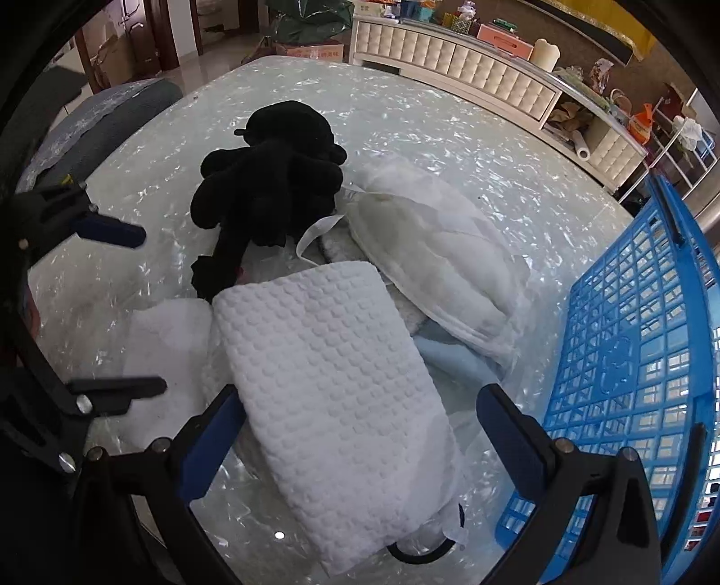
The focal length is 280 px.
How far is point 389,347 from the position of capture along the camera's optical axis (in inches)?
4.52

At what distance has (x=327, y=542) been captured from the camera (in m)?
0.07

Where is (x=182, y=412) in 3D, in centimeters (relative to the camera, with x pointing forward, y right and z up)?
(11.8, -9.7, -5.7)

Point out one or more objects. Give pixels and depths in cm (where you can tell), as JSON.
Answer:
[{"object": "white waffle-textured folded cloth", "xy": [333, 383], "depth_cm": 9.8}, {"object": "white quilted cushion", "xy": [432, 261], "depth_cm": 14.5}, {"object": "black plush toy", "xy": [275, 180], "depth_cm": 14.3}, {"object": "cream tufted cabinet", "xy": [450, 54]}, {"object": "blue plastic lattice basket", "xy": [630, 360]}, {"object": "grey padded chair", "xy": [104, 122]}]

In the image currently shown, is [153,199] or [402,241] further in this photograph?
[153,199]

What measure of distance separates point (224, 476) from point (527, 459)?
0.15 meters

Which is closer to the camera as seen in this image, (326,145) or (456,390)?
(456,390)

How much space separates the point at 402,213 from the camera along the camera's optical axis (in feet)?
0.50

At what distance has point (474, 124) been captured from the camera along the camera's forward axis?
0.888ft

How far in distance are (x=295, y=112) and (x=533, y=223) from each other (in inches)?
8.61

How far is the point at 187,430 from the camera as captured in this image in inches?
2.63

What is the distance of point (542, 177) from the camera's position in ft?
0.81

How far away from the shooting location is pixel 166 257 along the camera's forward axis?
16.5 centimetres

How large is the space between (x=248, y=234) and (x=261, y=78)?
33.8 centimetres

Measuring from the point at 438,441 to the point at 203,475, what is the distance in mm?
91

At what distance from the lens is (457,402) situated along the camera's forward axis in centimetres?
14.6

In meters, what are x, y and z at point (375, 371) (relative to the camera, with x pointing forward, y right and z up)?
(0.107, 0.005, -0.026)
